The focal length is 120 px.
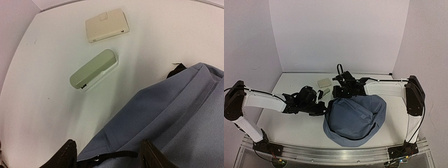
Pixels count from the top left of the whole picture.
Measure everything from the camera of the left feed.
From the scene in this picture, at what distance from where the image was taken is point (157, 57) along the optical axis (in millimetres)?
235

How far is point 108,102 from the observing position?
23.9 cm

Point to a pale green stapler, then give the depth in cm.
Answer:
[93, 69], 22.6 cm

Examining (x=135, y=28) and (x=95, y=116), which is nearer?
(x=95, y=116)

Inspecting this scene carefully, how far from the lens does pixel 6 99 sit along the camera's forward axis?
0.359 meters

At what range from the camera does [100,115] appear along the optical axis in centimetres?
23.5

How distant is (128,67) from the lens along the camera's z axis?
24.8cm

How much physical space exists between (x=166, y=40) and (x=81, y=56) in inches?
8.19

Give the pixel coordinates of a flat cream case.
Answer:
(106, 25)

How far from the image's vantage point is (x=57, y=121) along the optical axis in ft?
0.853

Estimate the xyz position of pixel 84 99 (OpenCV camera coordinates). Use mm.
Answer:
(-53, 32, 256)

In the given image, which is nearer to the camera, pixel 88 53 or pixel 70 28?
pixel 88 53

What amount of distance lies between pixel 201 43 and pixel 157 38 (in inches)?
4.33

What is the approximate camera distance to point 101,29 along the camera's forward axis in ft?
0.909

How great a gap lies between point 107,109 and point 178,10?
0.318 meters

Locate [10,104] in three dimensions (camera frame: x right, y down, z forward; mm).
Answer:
(-368, 75, 340)

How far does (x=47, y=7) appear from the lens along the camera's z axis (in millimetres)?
496

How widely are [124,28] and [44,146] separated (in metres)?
0.357

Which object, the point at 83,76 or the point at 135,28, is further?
the point at 135,28
